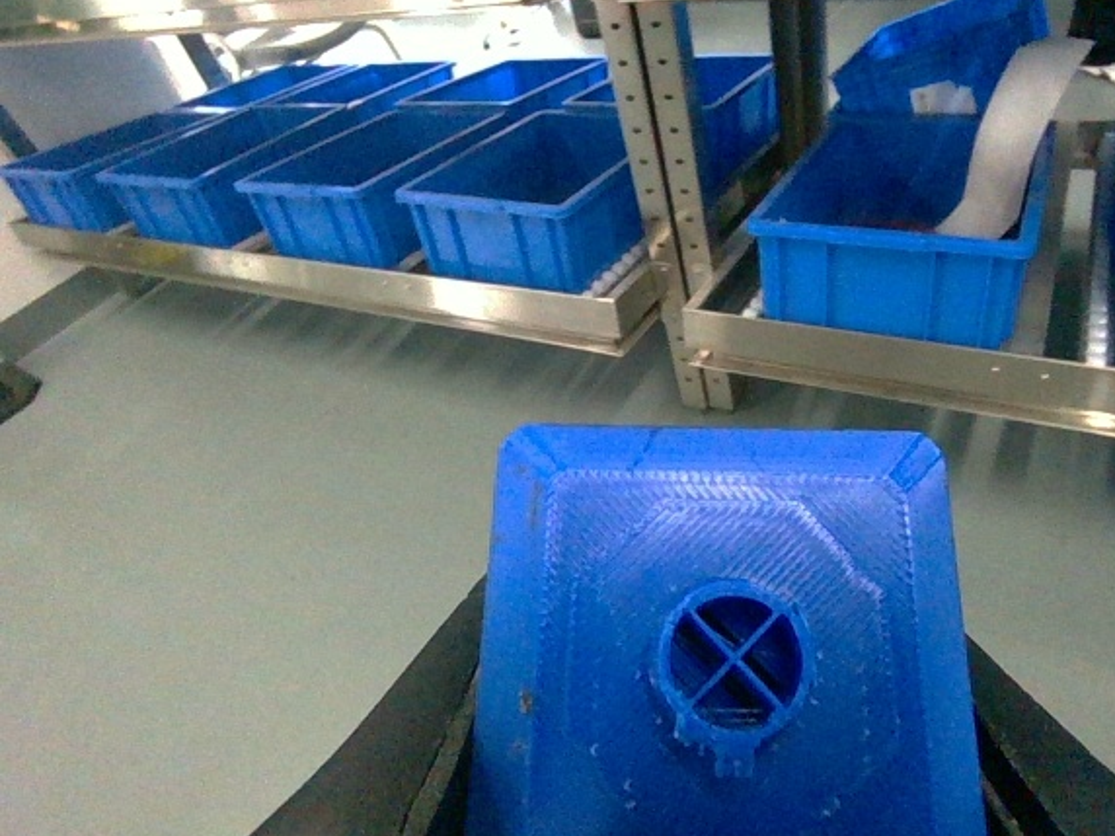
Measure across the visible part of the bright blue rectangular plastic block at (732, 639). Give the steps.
Physical size ~ 4.3 cm
Endpoints: (482, 639), (963, 639)
Size in pixels = 963 - 482 = 481 px
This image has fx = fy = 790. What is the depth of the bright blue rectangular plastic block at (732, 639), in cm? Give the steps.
Distance = focal length * physical size / size in pixels = 790 * 4.3 / 481 = 7.1 cm
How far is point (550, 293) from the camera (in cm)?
131.3
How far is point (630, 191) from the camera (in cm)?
140.1
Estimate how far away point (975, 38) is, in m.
1.301
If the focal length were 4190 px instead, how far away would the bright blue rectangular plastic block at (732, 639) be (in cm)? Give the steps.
Distance = focal length * physical size / size in pixels = 4190 * 4.3 / 481 = 37.5 cm
